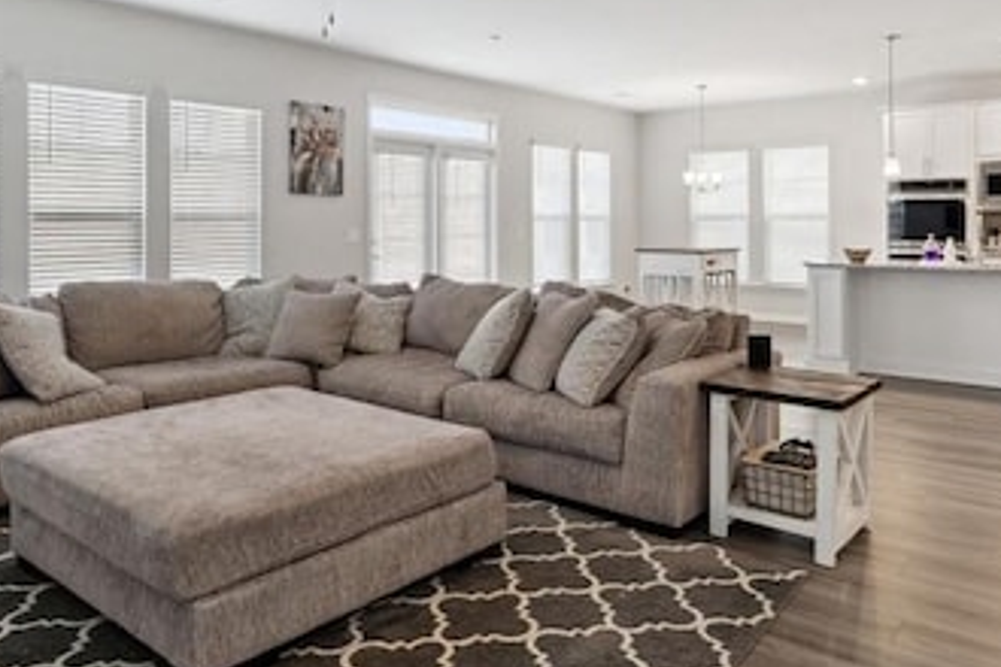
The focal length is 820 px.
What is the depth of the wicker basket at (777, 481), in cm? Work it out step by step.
Edge pixels: (737, 482), (816, 482)
Real size ~ 32.6 cm
Size in pixels = 816 - 737 = 79 px
Depth = focal length * real size / size in pixels = 820 * 32.6 / 79 = 338.4 cm
